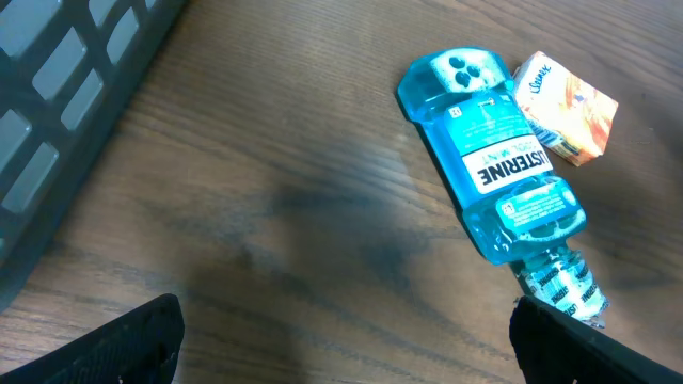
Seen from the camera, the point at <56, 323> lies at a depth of 16 centimeters.
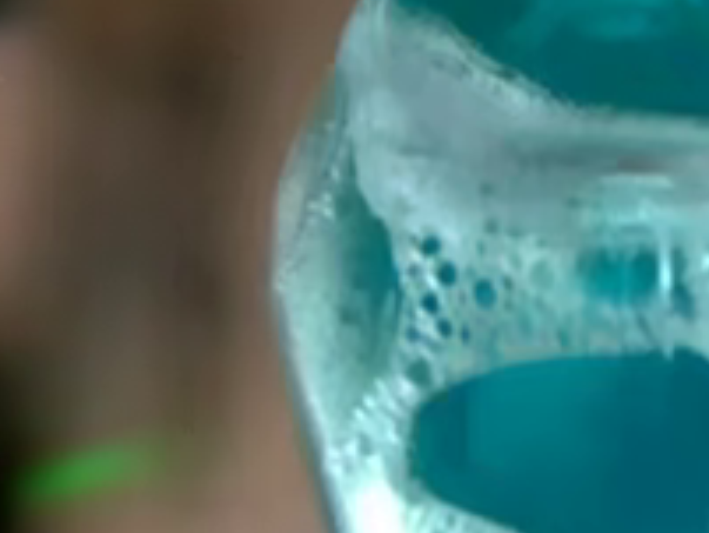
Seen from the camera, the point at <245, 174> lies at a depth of 34 centimeters.
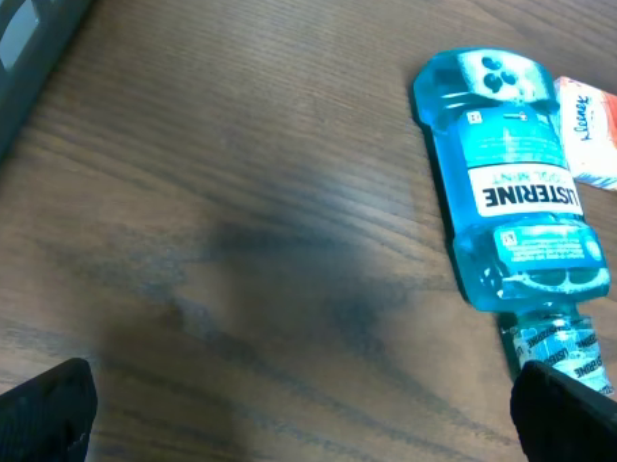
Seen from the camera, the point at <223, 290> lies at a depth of 19 centimeters.
